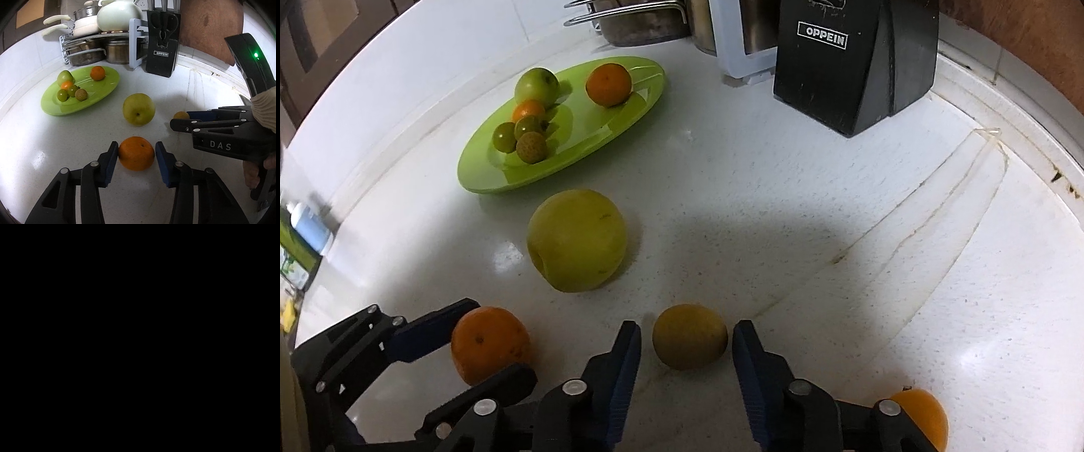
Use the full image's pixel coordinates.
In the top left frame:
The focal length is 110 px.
Prompt: Guess how far the orange @ (136, 153) is from the lens. Measure in inches. Return JSON.
Response: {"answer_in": 4.0}

Prompt: Guess how far the surface at (133, 43) is from the lens. Measure in inches. Return JSON.
Response: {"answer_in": 9.4}

Prompt: Guess how far the green plate @ (103, 86) is from the lens. Measure in inches. Return JSON.
Response: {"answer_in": 9.2}

Prompt: Guess how far the green apple @ (64, 77) is from the lens. Measure in inches. Return JSON.
Response: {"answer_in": 8.6}

Prompt: Guess how far the mandarin @ (98, 73) is from the lens. Measure in inches. Return JSON.
Response: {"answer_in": 9.5}

Prompt: Guess how far the large yellow-green pear @ (139, 109) is from the lens. Measure in inches. Return JSON.
Response: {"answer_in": 5.6}

Prompt: How far back is the surface at (211, 45) relative to the surface at (113, 153), as seen by the camera in inches? Return JSON.
Response: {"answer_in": 6.4}

Prompt: depth of the white counter @ (51, 155)
Measure in inches. Return JSON.
Response: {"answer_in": 4.8}

